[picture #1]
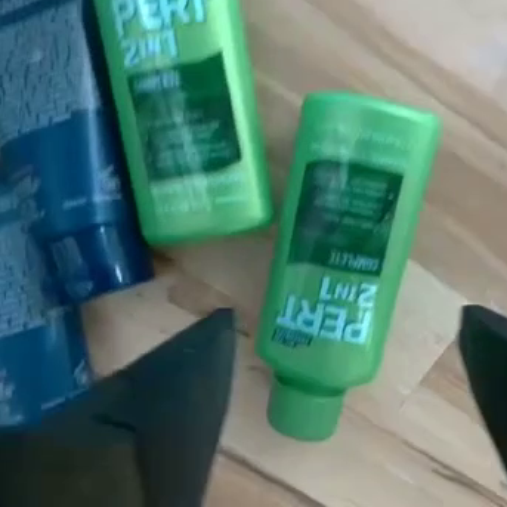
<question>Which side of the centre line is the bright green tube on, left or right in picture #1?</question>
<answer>right</answer>
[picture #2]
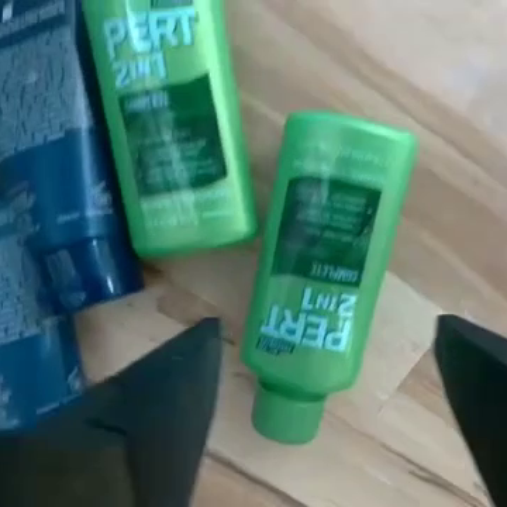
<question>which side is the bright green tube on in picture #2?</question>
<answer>right</answer>
